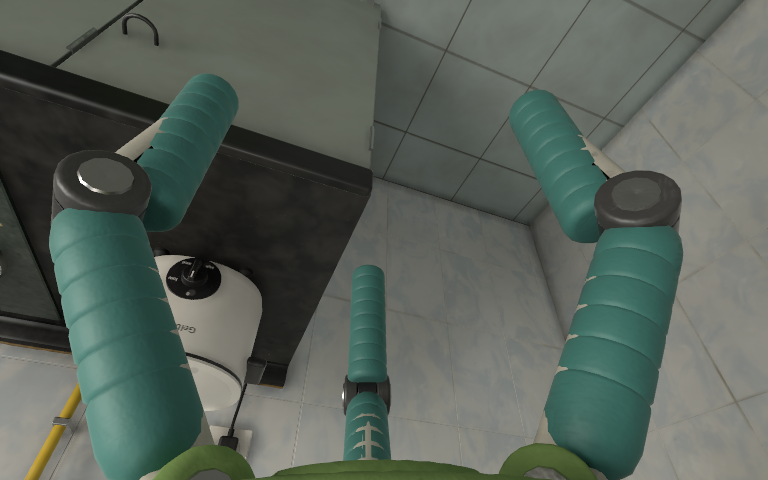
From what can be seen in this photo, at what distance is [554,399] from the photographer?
6.1cm

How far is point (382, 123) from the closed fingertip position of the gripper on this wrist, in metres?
1.26

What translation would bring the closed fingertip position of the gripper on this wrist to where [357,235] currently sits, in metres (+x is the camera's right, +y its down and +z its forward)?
(-0.082, 0.004, 1.143)

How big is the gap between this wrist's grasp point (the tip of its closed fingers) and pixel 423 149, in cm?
131.9

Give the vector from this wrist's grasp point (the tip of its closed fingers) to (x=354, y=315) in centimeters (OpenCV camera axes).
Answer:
(-0.8, 4.8, 2.2)

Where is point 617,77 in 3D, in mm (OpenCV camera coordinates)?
(712, -495, 1199)

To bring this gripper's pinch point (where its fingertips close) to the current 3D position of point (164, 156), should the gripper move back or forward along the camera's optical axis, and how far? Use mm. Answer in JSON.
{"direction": "back", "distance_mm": 50}

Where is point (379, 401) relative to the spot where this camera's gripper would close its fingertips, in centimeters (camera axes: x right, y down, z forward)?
(0.2, 7.3, 0.2)

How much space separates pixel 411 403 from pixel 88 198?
1.01 meters

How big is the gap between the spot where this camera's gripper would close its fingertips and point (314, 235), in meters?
0.45

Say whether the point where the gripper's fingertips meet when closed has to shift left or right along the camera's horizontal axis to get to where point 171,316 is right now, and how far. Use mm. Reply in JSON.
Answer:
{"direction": "left", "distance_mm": 31}

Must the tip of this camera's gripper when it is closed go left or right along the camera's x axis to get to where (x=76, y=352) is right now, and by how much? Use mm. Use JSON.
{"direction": "left", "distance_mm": 40}

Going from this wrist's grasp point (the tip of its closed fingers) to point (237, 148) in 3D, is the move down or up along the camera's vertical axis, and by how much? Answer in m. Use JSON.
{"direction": "up", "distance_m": 0.088}

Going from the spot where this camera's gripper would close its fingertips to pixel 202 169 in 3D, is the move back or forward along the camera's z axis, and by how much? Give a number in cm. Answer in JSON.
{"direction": "back", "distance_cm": 4.1}

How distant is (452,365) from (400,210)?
583 millimetres

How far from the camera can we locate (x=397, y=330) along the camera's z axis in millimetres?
1097

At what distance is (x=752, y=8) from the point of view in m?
1.01

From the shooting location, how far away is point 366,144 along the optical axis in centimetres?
58.6

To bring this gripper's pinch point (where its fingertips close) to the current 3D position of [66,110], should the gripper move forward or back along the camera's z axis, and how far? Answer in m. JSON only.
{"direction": "forward", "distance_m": 0.300}

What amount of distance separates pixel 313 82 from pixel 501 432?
941 millimetres
